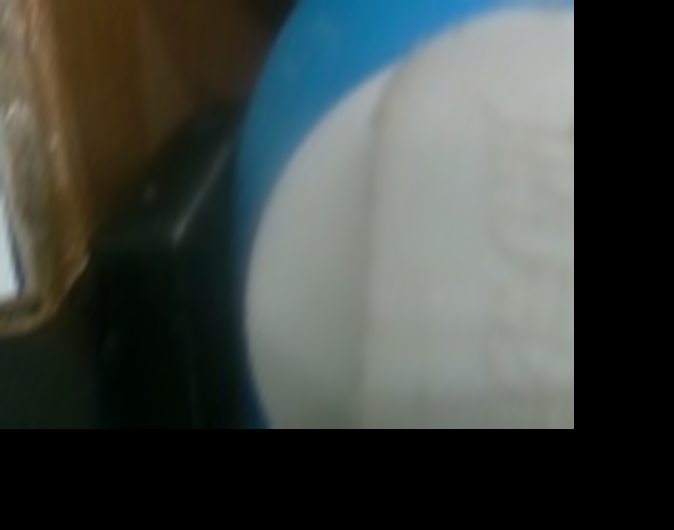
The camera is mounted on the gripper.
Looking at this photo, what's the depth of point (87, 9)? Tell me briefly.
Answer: The estimated depth of point (87, 9) from the camera is 9.3 centimeters.
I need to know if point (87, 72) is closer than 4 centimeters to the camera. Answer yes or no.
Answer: No.
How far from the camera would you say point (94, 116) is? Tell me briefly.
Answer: Seen from the camera, point (94, 116) lies at a depth of 8.1 centimeters.
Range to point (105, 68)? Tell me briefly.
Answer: The range from the camera to point (105, 68) is 9.2 centimeters.
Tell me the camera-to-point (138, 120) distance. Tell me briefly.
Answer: The estimated depth of point (138, 120) from the camera is 8.9 centimeters.
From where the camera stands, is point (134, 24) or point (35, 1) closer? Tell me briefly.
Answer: Looking at point (134, 24) and point (35, 1), what sits nearer the lens is point (35, 1).
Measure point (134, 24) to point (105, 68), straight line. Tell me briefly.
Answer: The real-world distance between point (134, 24) and point (105, 68) is approximately 1.5 centimeters.
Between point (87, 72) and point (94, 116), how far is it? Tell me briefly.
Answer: In the real scene, point (94, 116) and point (87, 72) are separated by 1.3 centimeters, point to point.
